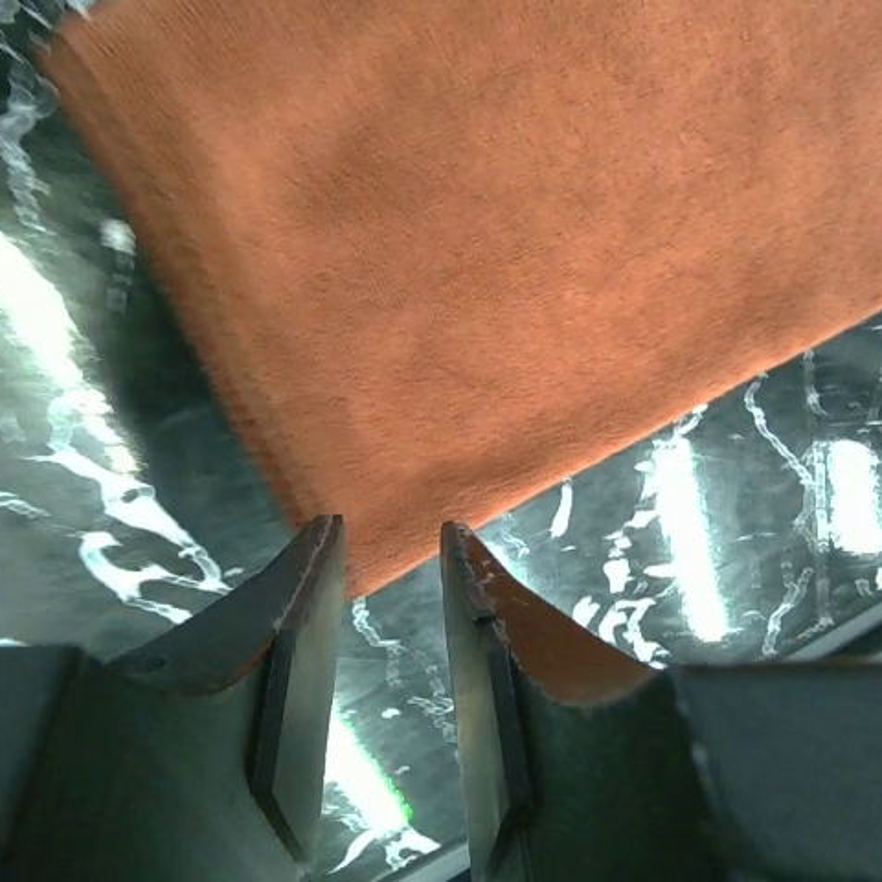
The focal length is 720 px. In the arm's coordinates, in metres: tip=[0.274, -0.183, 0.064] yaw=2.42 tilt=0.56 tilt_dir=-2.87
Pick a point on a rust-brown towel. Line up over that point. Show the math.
Rust-brown towel: at (465, 239)
Where the gripper would land: (340, 460)
Gap right in the image ≈ 0.033 m
Gap up in the image ≈ 0.055 m
Image right, in the arm's axes = (cos(yaw), sin(yaw)) = (cos(2.42), sin(2.42)) = (-0.751, 0.661)
Image up, in the arm's axes = (-sin(yaw), cos(yaw)) = (-0.661, -0.751)
Move = gap right · image right + gap up · image up = 0.033 · (-0.751, 0.661) + 0.055 · (-0.661, -0.751) = (-0.061, -0.019) m
Target = tip + move = (0.274, -0.183) + (-0.061, -0.019) = (0.213, -0.202) m
Length of the move = √((-0.061)² + (-0.019)²) = 0.064 m
Already lined up (within 0.02 m)? 0.064 ≥ 0.02, so no
